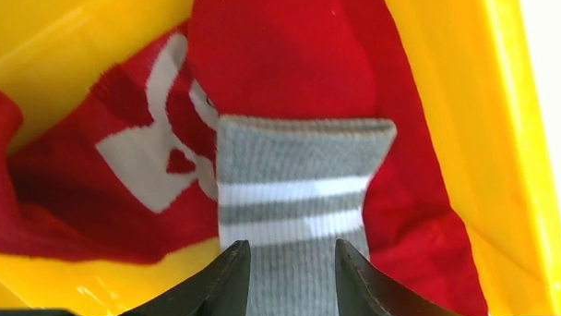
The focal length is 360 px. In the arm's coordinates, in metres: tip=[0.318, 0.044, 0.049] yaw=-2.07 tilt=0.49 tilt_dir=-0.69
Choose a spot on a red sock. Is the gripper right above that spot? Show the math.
Red sock: pixel (284, 55)
Going straight down, the gripper lands at: (289, 242)
Gap right in the image: about -0.001 m
Gap up in the image: about 0.075 m
Image right, in the arm's axes = (cos(yaw), sin(yaw)) = (cos(-2.07), sin(-2.07)) = (-0.479, -0.878)
Image up, in the arm's axes = (-sin(yaw), cos(yaw)) = (0.878, -0.479)
Move = gap right * image right + gap up * image up = -0.001 * (-0.479, -0.878) + 0.075 * (0.878, -0.479) = (0.066, -0.035) m
New position = tip + move = (0.318, 0.044) + (0.066, -0.035) = (0.384, 0.009) m
Length of the move = sqrt(0.066^2 + (-0.035)^2) = 0.075 m
Lined up (within 0.02 m)? 0.075 >= 0.02, so no
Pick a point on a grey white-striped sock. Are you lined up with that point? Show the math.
Grey white-striped sock: pixel (298, 212)
Going straight down, the gripper lands at: (289, 242)
Gap right in the image: about 0.003 m
Gap up in the image: about 0.013 m
Image right, in the arm's axes = (cos(yaw), sin(yaw)) = (cos(-2.07), sin(-2.07)) = (-0.479, -0.878)
Image up, in the arm's axes = (-sin(yaw), cos(yaw)) = (0.878, -0.479)
Move = gap right * image right + gap up * image up = 0.003 * (-0.479, -0.878) + 0.013 * (0.878, -0.479) = (0.010, -0.009) m
New position = tip + move = (0.318, 0.044) + (0.010, -0.009) = (0.328, 0.035) m
Length of the move = sqrt(0.010^2 + (-0.009)^2) = 0.013 m
Lined up (within 0.02 m)? 0.013 < 0.02, so yes
